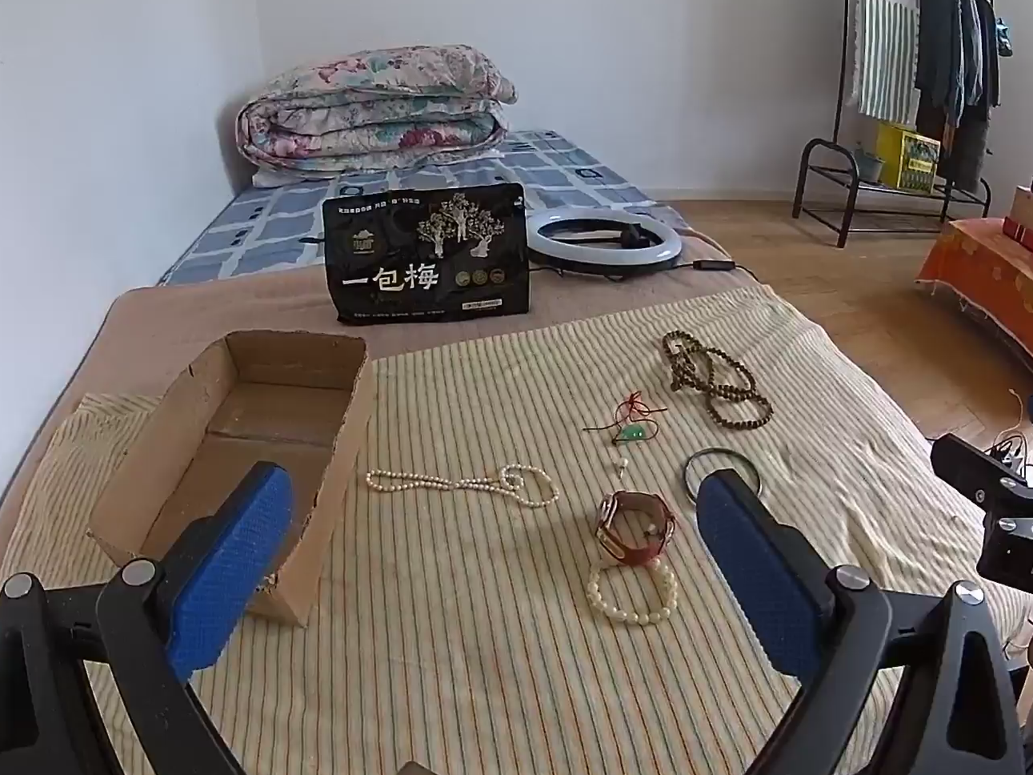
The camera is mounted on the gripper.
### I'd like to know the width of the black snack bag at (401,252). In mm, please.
150 millimeters.

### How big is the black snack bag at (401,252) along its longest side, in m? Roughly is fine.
0.23 meters.

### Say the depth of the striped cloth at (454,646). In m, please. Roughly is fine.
0.26 meters.

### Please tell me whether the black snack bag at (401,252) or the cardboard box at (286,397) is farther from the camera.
The black snack bag.

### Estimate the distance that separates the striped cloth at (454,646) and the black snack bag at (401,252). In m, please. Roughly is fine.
0.42 meters.

